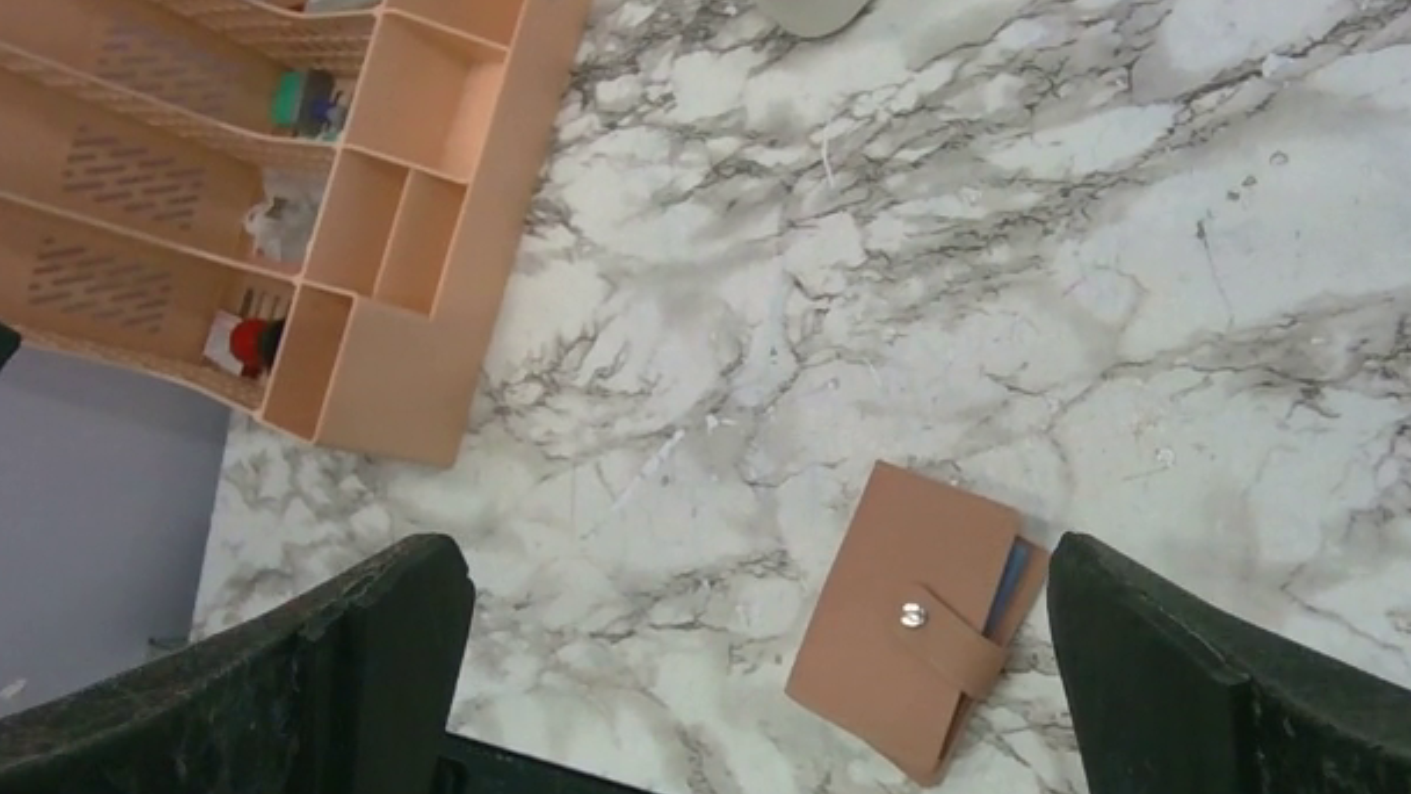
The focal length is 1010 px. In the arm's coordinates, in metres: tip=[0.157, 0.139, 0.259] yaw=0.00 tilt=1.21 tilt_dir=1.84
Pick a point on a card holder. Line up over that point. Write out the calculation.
Card holder: at (936, 569)
Where the gripper would land: (1196, 634)
Gap right in the picture ~ -0.088 m
Gap up in the picture ~ 0.027 m
Picture right, in the arm's axes = (cos(yaw), sin(yaw)) = (cos(0.00), sin(0.00)) = (1.000, 0.000)
Picture up, in the arm's axes = (-sin(yaw), cos(yaw)) = (0.000, 1.000)
Move = gap right * picture right + gap up * picture up = -0.088 * (1.000, 0.000) + 0.027 * (0.000, 1.000) = (-0.088, 0.027) m
Target = tip + move = (0.157, 0.139) + (-0.088, 0.027) = (0.069, 0.166) m
Length of the move = sqrt((-0.088)**2 + 0.027**2) = 0.092 m
Already lined up (within 0.02 m)? 0.092 >= 0.02, so no
